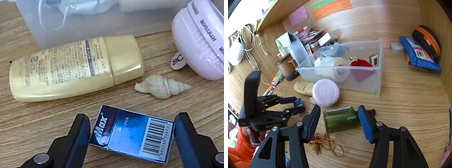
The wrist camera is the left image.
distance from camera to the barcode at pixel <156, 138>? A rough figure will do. 11cm or so.
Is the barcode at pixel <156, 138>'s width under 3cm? yes
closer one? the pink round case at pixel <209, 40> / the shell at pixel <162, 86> The pink round case, by the look of it.
